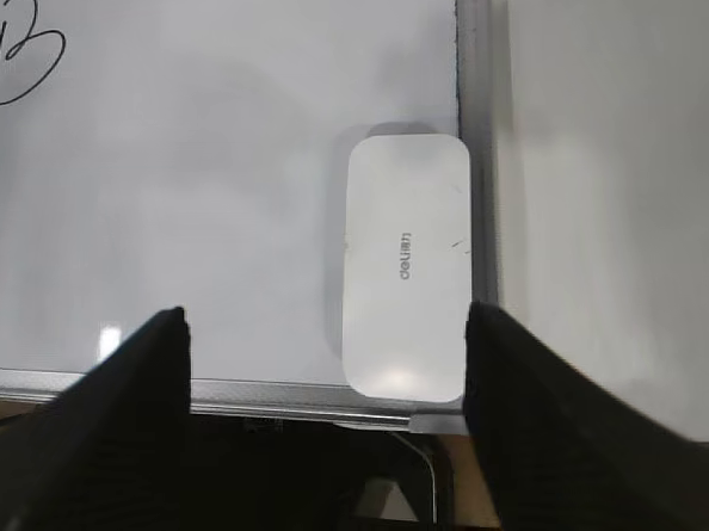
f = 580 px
To grab the white eraser, do I steer left or right?
right
Give the along-axis distance from the fingertip plane to the white eraser.
roughly 5.6 inches
